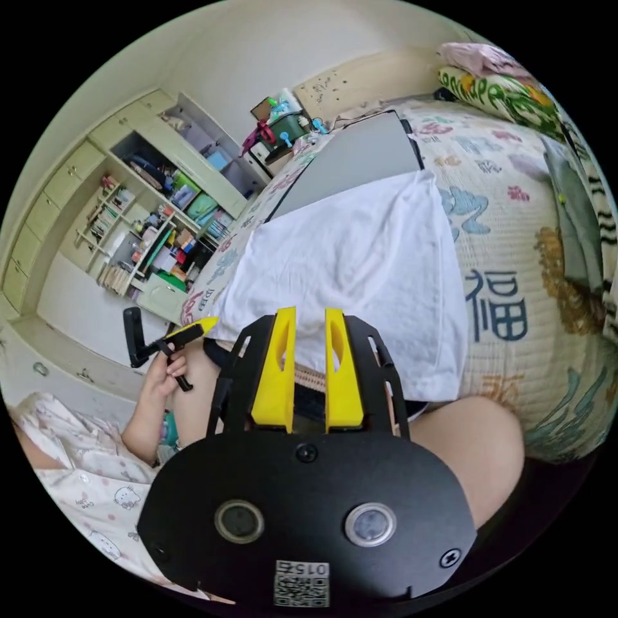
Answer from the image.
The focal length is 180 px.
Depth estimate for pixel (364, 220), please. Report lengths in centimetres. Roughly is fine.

39

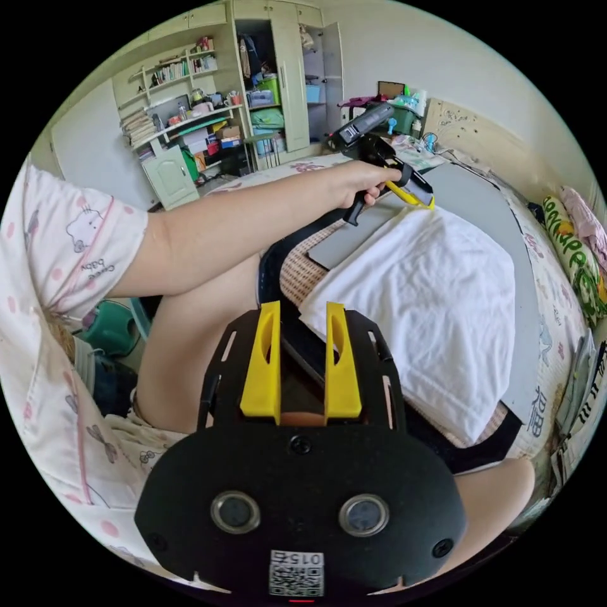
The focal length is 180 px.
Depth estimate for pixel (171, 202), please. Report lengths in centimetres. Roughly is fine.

217

